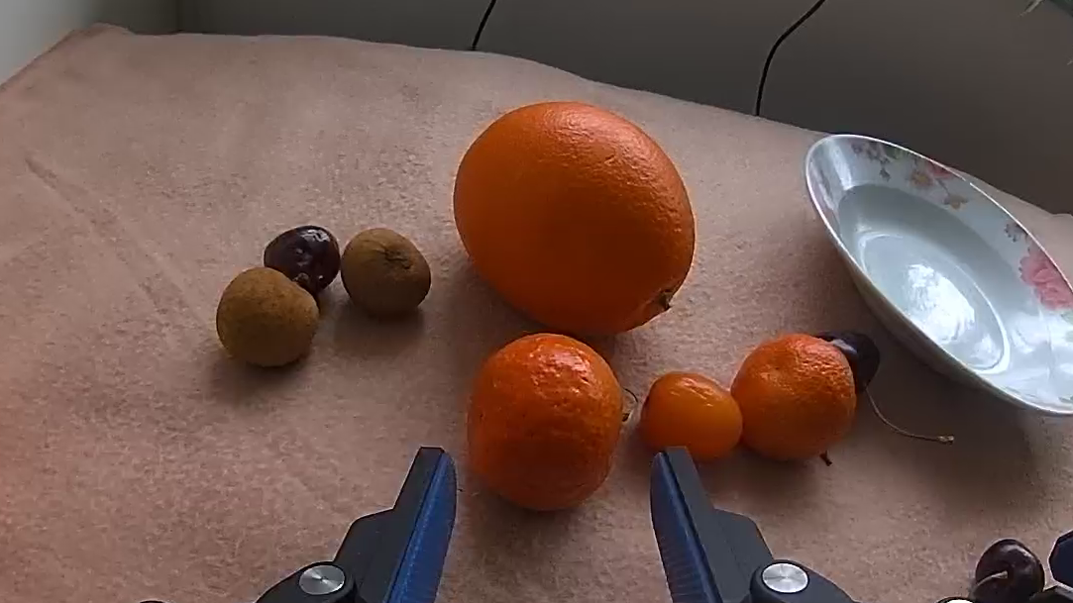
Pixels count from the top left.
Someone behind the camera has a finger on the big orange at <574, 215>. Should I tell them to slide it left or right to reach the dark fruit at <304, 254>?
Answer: left
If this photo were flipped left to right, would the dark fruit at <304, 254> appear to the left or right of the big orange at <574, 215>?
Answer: right
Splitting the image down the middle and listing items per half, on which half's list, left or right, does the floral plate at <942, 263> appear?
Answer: right
